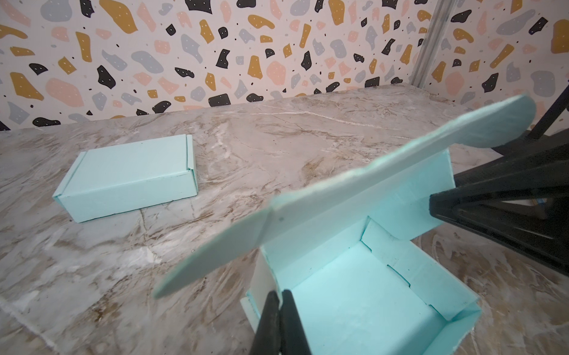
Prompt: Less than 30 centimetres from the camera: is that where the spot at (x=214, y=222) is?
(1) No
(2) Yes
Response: 2

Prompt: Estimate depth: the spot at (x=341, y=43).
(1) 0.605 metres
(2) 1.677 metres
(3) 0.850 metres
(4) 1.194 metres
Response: 1

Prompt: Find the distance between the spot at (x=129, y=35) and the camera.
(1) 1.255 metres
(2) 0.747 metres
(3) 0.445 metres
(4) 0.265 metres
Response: 3

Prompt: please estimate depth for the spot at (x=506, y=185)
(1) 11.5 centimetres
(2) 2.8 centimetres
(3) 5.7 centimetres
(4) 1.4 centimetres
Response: 1

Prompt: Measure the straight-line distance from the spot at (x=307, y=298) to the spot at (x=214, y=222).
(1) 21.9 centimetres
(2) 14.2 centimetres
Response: 2

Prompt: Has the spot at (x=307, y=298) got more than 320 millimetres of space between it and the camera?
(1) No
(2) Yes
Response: 1

